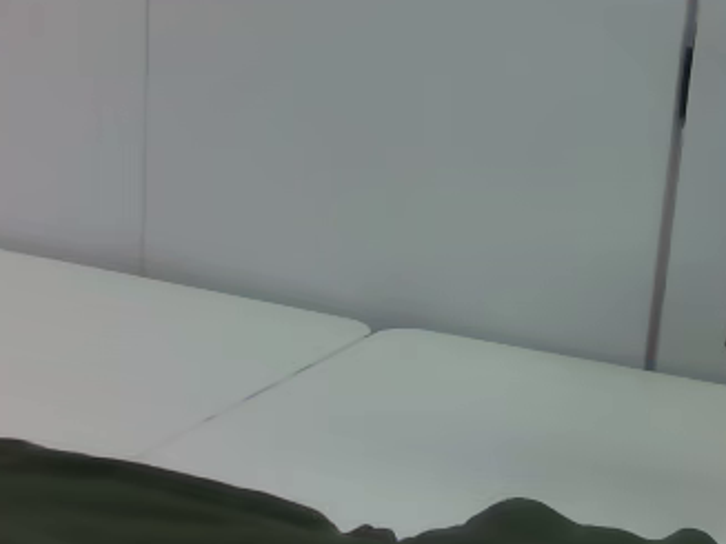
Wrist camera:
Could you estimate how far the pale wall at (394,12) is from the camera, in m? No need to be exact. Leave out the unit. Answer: 0.86
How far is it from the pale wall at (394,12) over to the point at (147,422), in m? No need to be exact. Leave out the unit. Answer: 0.32
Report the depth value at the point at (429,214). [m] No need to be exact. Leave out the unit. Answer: 0.88
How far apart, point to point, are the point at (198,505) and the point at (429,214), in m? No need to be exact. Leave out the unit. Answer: 0.35
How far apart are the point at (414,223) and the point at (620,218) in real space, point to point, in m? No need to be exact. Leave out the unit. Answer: 0.14
